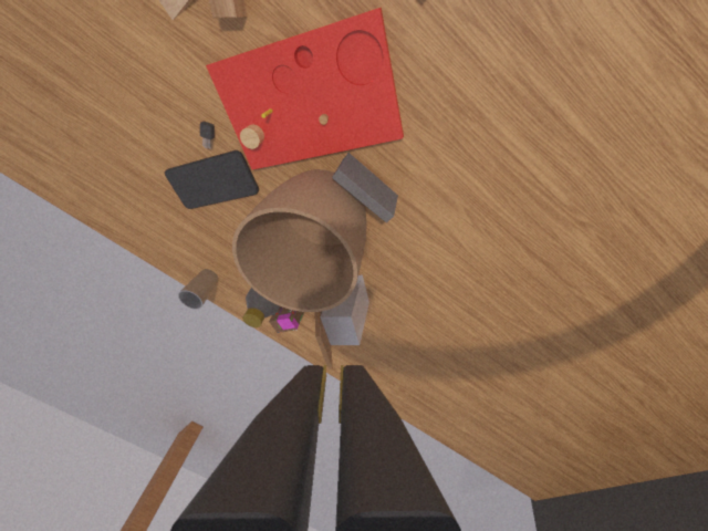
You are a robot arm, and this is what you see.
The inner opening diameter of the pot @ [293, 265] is 5.8 inches.
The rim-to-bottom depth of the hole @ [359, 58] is 0.3 inches.
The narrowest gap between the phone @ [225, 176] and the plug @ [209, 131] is 0.5 inches.
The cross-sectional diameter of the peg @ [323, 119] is 0.4 inches.
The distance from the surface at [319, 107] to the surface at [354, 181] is 4.0 inches.
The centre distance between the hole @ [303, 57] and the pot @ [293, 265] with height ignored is 8.0 inches.
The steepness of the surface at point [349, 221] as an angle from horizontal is 88 degrees.
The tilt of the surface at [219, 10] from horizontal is 0 degrees.
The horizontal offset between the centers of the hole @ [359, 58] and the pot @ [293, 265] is 8.3 inches.
